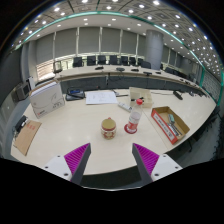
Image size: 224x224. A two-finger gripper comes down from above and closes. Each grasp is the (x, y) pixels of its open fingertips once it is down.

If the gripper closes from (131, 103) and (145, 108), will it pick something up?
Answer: Yes

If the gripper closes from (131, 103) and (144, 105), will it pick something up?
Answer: Yes

